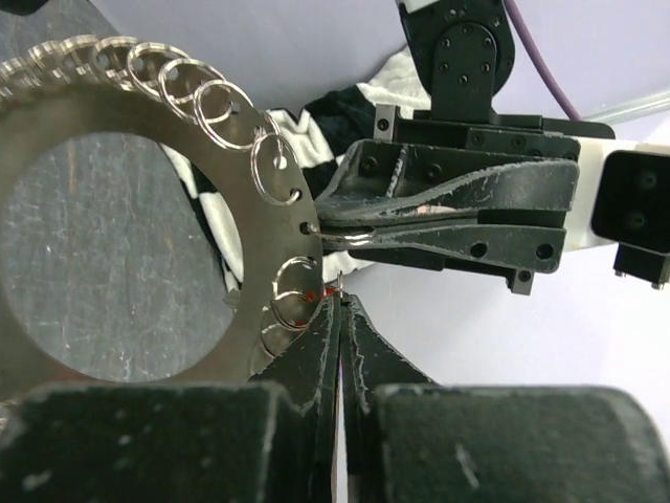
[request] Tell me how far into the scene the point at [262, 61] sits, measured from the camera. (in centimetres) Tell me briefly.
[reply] Around 82.1cm.
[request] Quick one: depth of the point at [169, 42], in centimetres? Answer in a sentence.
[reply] The depth is 77.7cm.
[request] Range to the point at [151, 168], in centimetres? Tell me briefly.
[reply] About 67.9cm from the camera.
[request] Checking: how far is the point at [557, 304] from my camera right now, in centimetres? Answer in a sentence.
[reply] The camera is 84.1cm from the point at [557, 304].
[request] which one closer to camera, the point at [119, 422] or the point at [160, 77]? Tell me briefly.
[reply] Going with the point at [119, 422].
